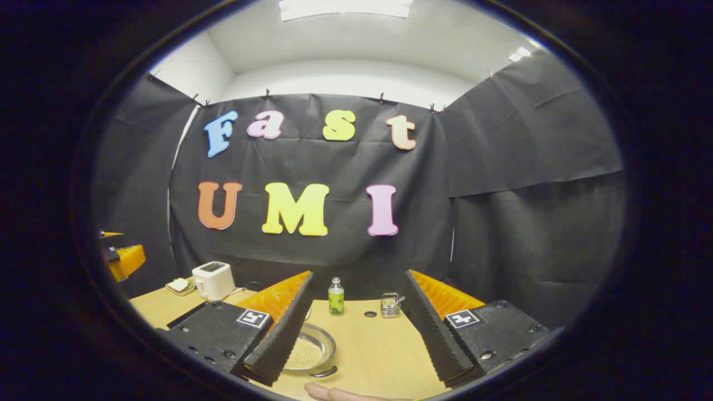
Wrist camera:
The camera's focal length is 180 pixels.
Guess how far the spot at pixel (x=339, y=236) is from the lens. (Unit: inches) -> 36.8 in
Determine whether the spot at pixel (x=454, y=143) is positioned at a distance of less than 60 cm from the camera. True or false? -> false
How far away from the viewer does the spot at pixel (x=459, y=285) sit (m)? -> 0.763 m
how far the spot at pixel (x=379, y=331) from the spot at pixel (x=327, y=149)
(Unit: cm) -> 105.1 cm
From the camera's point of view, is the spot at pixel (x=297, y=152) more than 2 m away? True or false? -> false
